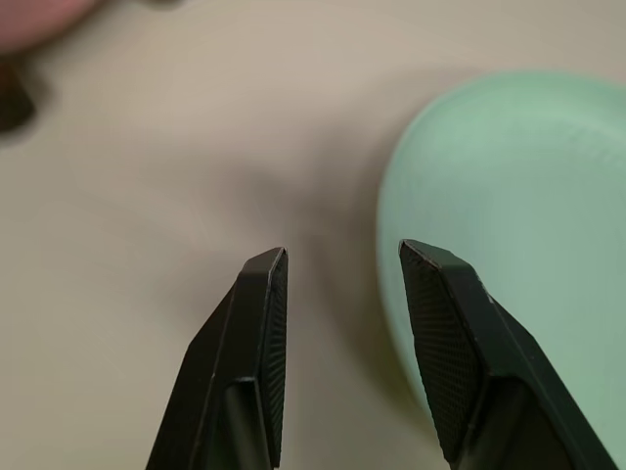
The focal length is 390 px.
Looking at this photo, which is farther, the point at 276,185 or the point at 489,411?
the point at 276,185

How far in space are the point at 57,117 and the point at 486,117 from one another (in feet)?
0.607

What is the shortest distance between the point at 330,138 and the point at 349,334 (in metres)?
0.089

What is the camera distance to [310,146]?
0.170m

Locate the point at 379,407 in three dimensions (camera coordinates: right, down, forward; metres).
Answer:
(0.020, 0.049, 0.108)

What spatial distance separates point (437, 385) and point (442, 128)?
0.123 meters

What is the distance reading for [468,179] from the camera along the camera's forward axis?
0.164 metres

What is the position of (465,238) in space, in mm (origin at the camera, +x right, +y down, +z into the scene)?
(62, 2, 153)

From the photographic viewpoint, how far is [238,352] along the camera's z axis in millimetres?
62

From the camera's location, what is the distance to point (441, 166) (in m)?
0.162

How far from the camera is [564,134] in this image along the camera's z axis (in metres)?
0.185

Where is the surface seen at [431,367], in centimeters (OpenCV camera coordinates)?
(2.5, 2.7, 7.7)

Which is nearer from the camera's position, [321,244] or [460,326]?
[460,326]

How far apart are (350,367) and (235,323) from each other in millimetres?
62

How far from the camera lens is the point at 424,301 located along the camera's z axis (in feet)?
0.268

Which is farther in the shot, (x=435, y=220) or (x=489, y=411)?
(x=435, y=220)

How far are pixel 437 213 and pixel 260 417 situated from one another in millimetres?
115

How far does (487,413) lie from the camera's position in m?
0.061

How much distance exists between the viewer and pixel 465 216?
15.7 cm

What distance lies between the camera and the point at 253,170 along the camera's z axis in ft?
0.528

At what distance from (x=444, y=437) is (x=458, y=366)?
0.017 meters
